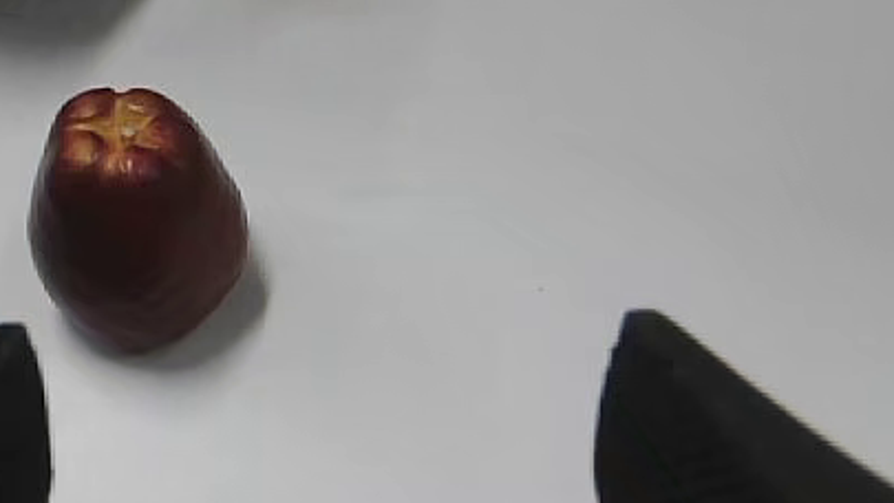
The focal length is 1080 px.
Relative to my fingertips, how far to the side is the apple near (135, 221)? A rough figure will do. Left 6 cm.
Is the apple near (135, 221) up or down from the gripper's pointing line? Down.
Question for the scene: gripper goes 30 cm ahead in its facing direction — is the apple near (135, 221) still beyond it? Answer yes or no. No.
